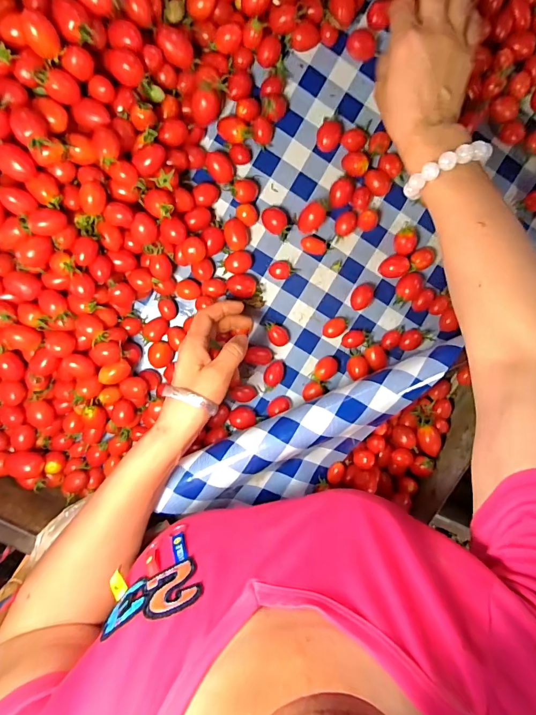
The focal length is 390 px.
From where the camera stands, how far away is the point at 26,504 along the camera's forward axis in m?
0.41

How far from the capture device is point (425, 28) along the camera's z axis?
1.064ft

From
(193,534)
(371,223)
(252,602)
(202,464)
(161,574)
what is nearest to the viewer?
(252,602)

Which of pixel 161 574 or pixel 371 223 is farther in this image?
pixel 371 223

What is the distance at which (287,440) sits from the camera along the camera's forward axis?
384 millimetres

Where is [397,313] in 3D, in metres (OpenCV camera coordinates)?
(0.157, -0.054, 0.472)

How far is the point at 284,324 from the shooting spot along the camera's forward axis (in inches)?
18.28

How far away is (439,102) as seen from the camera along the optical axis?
33.6 cm

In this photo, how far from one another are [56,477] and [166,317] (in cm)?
23.0

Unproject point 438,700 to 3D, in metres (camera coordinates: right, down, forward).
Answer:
(0.079, 0.158, 0.179)

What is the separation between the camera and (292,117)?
0.43m

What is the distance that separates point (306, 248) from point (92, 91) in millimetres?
248

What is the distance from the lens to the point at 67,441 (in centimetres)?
45.2

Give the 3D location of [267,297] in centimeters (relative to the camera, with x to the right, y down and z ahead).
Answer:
(0.0, -7.1, 45.9)

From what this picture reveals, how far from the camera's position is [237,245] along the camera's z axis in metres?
0.43

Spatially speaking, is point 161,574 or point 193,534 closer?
point 161,574

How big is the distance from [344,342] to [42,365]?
0.33 meters

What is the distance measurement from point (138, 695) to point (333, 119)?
0.52 meters

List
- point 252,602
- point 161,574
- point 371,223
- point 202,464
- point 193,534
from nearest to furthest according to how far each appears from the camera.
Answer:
point 252,602 < point 161,574 < point 193,534 < point 202,464 < point 371,223

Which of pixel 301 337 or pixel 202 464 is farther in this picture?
pixel 301 337

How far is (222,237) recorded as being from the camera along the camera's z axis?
0.43m

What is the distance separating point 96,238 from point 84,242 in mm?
12

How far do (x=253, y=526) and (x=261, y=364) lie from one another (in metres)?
0.19
